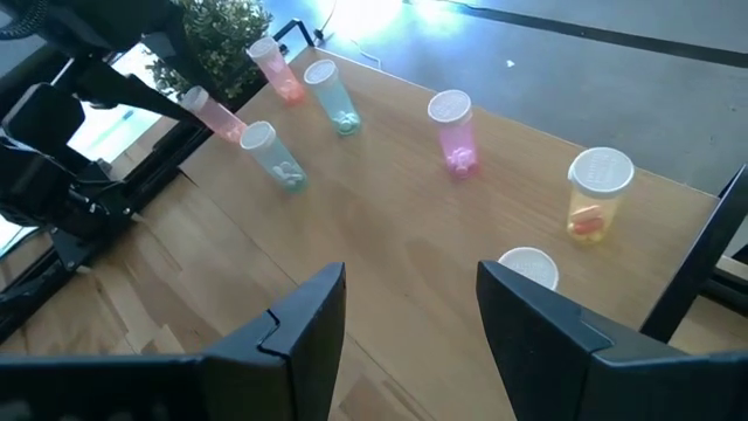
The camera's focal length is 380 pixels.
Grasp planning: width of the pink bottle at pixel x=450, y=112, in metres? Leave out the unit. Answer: 0.021
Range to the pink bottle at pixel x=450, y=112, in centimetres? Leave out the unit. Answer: 22.8
